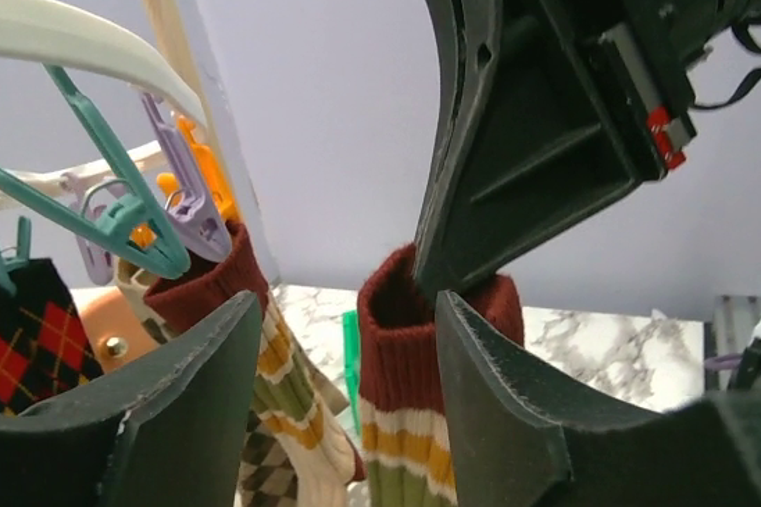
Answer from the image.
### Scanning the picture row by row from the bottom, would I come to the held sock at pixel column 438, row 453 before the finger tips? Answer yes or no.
Yes.

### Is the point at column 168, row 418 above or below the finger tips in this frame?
Below.

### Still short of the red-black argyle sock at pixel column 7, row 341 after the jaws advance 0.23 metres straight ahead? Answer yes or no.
No.

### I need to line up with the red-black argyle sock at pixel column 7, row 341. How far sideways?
26 centimetres to the left.

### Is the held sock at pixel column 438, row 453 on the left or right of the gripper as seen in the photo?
Right.

